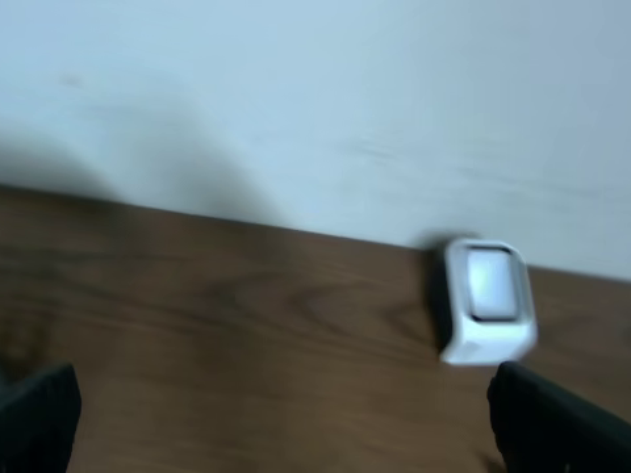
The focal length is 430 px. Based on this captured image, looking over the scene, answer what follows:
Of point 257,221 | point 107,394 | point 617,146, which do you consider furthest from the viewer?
point 257,221

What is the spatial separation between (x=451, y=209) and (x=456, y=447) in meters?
0.25

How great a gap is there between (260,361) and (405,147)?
26.2 cm

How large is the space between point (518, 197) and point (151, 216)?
16.71 inches

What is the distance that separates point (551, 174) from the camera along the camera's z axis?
46.4cm

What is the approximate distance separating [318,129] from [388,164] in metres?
0.09

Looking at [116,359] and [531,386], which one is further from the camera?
[116,359]

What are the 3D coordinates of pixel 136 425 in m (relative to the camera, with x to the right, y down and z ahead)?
(-0.163, 0.172, 0.374)

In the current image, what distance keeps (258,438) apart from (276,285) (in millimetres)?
164

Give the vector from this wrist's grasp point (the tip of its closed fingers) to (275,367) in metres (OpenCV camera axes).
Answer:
(-0.033, 0.101, 0.343)

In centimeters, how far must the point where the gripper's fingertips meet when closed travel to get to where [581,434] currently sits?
5.6

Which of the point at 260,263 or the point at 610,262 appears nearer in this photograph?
the point at 260,263

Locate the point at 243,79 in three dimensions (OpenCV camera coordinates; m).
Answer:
(-0.064, -0.139, 0.374)

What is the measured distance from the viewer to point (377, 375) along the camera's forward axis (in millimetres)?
461

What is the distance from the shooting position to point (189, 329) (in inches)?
17.21

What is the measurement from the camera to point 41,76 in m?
0.37

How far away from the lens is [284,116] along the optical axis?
1.326 ft

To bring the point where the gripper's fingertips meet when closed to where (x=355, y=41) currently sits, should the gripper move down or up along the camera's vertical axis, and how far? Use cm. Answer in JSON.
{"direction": "up", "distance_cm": 19.1}

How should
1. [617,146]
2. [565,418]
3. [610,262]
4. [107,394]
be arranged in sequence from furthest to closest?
[610,262]
[617,146]
[107,394]
[565,418]

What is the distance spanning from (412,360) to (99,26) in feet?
1.46

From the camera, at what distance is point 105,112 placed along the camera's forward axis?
1.317ft

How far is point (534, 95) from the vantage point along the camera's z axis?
1.273 ft

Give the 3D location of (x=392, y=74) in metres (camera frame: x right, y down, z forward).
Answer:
(0.065, -0.139, 0.371)

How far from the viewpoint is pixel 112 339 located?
41.1 cm

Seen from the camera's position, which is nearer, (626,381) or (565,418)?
(565,418)

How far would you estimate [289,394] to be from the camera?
0.43m

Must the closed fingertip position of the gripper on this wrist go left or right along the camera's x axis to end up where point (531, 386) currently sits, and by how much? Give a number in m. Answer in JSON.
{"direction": "right", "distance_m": 0.049}
